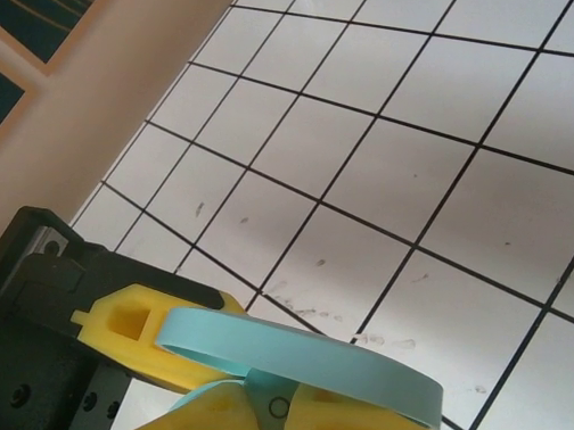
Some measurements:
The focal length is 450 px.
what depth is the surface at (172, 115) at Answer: About 58.1 centimetres from the camera.
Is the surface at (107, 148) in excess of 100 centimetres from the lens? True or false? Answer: False.
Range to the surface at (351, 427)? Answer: Around 6.9 centimetres.
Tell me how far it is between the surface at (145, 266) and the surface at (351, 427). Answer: My estimate is 7.5 centimetres.
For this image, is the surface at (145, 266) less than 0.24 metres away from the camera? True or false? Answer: True.
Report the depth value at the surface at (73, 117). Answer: Depth: 60.2 centimetres.
